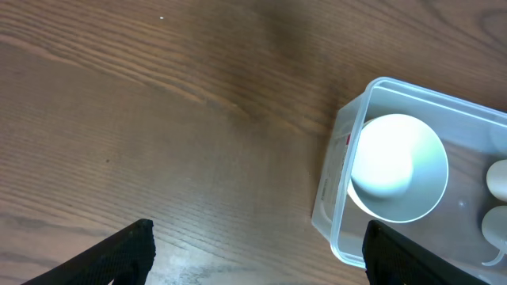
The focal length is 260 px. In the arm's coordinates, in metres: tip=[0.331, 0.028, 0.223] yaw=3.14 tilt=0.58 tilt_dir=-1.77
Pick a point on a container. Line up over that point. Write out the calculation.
Container: at (469, 125)
Where the gripper would land: (231, 189)
Gap right in the picture ≈ 0.273 m
Gap up in the picture ≈ 0.077 m
Picture right, in the arm's axes = (cos(yaw), sin(yaw)) = (cos(3.14), sin(3.14)) = (-1.000, 0.002)
Picture up, in the arm's axes = (-sin(yaw), cos(yaw)) = (-0.002, -1.000)
Move = gap right × picture right + gap up × picture up = 0.273 × (-1.000, 0.002) + 0.077 × (-0.002, -1.000) = (-0.273, -0.076) m
Target = tip + move = (0.331, 0.028) + (-0.273, -0.076) = (0.058, -0.048) m
Length of the move = √((-0.273)² + (-0.076)²) = 0.283 m
Lined up before moving (within 0.02 m)? 0.283 ≥ 0.02, so no
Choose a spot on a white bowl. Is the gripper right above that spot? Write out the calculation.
White bowl: at (398, 202)
Where the gripper would land: (231, 189)
Gap right in the picture ≈ 0.199 m
Gap up in the picture ≈ -0.014 m
Picture right, in the arm's axes = (cos(yaw), sin(yaw)) = (cos(3.14), sin(3.14)) = (-1.000, 0.002)
Picture up, in the arm's axes = (-sin(yaw), cos(yaw)) = (-0.002, -1.000)
Move = gap right × picture right + gap up × picture up = 0.199 × (-1.000, 0.002) + (-0.014) × (-0.002, -1.000) = (-0.199, 0.014) m
Target = tip + move = (0.331, 0.028) + (-0.199, 0.014) = (0.132, 0.042) m
Length of the move = √((-0.199)² + 0.014²) = 0.199 m
Lined up (within 0.02 m)? 0.199 ≥ 0.02, so no
